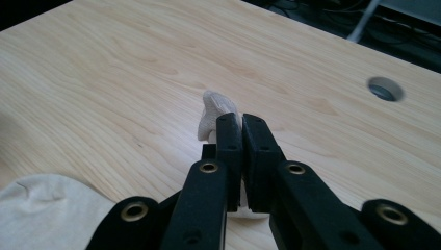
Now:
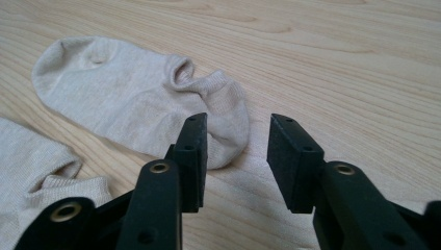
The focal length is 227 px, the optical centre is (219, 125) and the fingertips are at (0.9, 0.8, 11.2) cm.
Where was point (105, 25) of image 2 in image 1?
[144, 101]
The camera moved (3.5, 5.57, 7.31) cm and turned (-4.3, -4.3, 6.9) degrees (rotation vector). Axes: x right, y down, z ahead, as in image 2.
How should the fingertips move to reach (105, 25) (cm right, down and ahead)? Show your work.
Same point in image 1: (144, 101)
Lens distortion: small
With the camera's turn undone = (144, 101) rotated by (4.3, 4.3, -6.9) degrees = (159, 92)
Shift in y = 92 - 25 = 67 px
Pixels from centre = 92 - 125 = -33 px
Depth = (focal length · move down - pixels from centre · move ahead) / shift = (227 · 5.57 - (-33) · 7.31) / 67 = (1264.39 - (-241.23)) / 67 = 1505.62 / 67 = 22.5 cm
Right of the camera ≈ -11.5 cm
Down from the camera ≈ -10.0 cm
From the fingertips = (right, down, depth) - fingertips = (-11.5, -10.0, 22.5) - (0.9, 0.8, 11.2) = (-12.4, -10.8, 11.3) cm
If I closed now, would that point be between the fingertips? no
